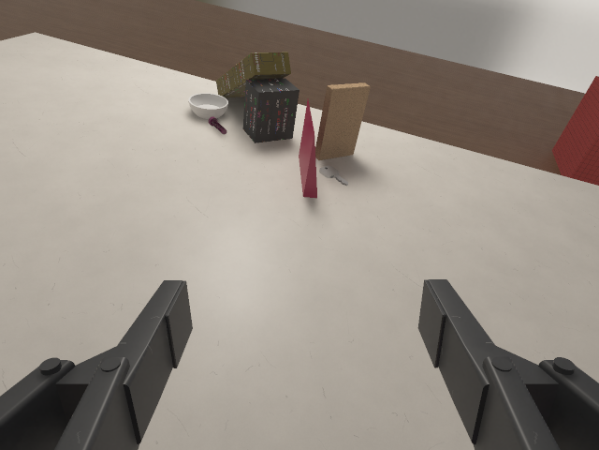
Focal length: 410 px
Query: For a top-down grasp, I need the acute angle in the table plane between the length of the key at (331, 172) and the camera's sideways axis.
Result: Approximately 50°.
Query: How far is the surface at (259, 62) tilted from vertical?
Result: Approximately 33°.
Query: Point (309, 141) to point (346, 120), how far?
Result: Approximately 9.5 cm.
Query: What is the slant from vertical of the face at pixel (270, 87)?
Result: Approximately 88°.
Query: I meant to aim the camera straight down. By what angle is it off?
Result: Approximately 52°.
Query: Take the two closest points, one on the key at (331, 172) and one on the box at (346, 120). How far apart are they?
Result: Approximately 1.9 cm.
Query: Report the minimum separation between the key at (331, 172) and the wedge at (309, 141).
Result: Approximately 0.8 cm.
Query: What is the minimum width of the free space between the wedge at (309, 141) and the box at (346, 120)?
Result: Approximately 0.5 cm.
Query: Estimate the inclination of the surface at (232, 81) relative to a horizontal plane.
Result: Approximately 90°.
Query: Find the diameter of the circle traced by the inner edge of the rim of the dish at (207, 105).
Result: Approximately 5.3 cm.
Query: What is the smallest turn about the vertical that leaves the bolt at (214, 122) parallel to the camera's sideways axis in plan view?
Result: Approximately 53°.
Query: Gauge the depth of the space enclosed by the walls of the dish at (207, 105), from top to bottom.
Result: Approximately 1.5 cm.
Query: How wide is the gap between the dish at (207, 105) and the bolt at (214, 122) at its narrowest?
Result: Approximately 0.8 cm.
